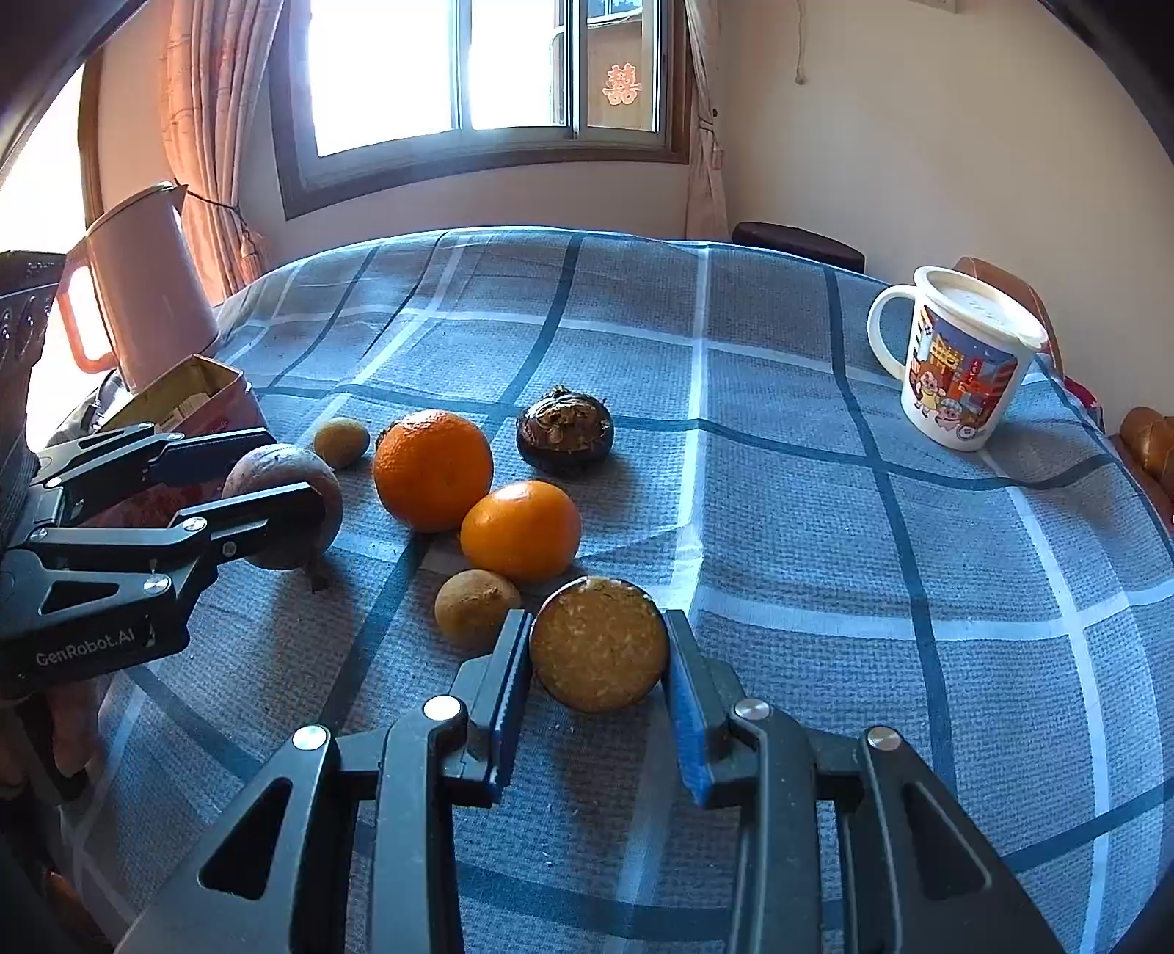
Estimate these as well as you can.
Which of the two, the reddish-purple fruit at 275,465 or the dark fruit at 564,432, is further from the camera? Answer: the dark fruit
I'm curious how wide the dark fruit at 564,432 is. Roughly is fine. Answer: 4 centimeters
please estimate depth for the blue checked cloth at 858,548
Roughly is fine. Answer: 17 centimeters
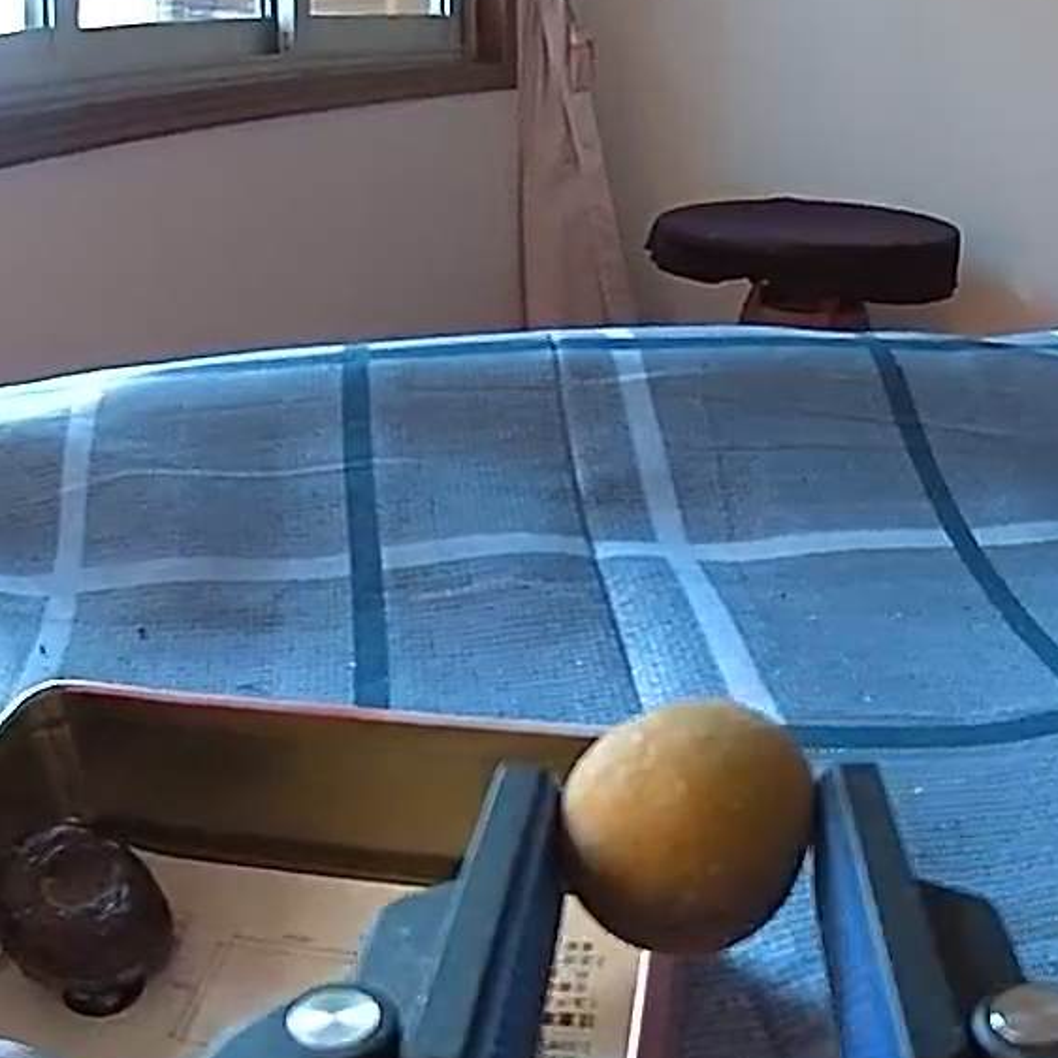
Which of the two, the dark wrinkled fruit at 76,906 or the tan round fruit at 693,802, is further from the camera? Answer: the dark wrinkled fruit
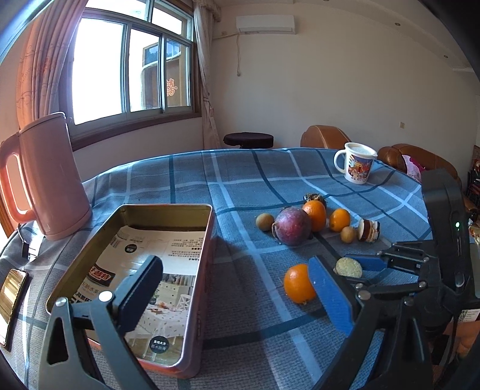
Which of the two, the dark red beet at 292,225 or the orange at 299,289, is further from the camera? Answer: the dark red beet
